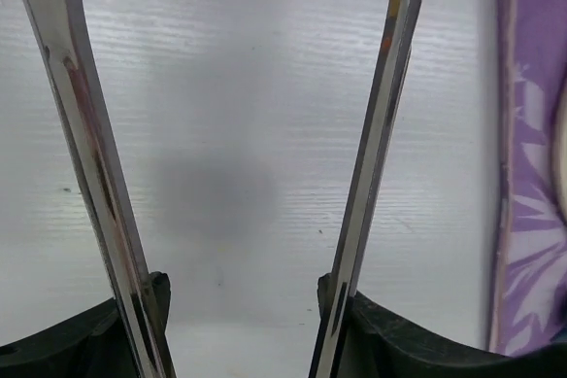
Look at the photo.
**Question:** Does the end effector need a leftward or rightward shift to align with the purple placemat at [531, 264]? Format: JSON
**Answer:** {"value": "right"}

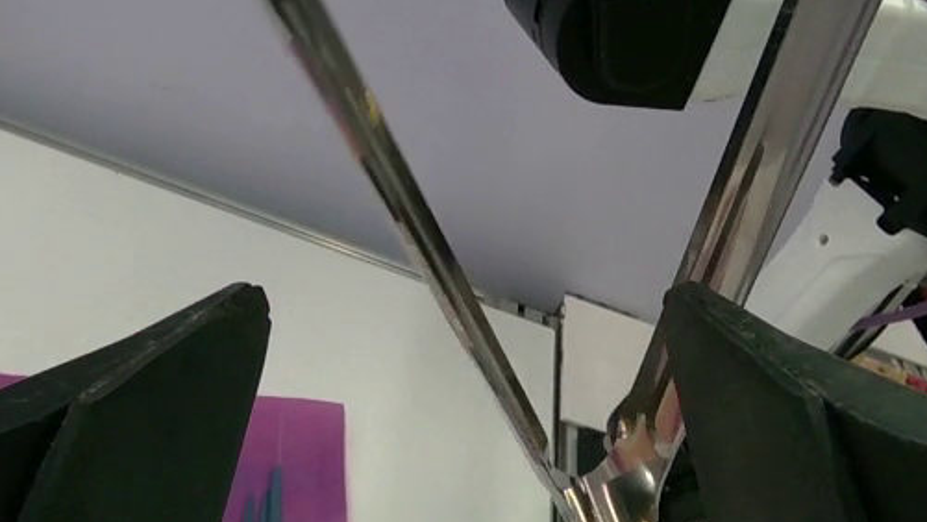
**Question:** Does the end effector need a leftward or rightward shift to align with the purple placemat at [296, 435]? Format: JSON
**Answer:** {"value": "left"}

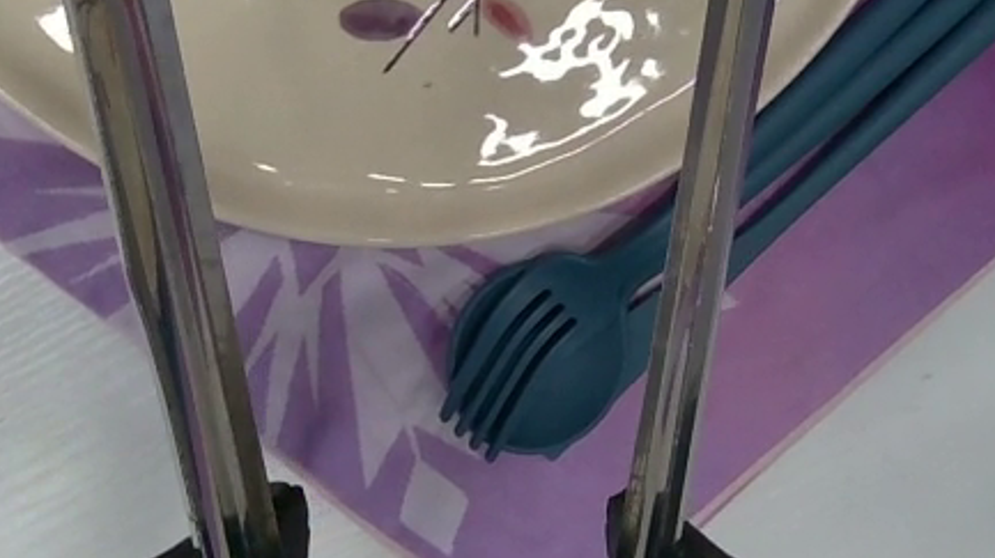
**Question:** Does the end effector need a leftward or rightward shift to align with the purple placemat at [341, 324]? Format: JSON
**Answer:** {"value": "left"}

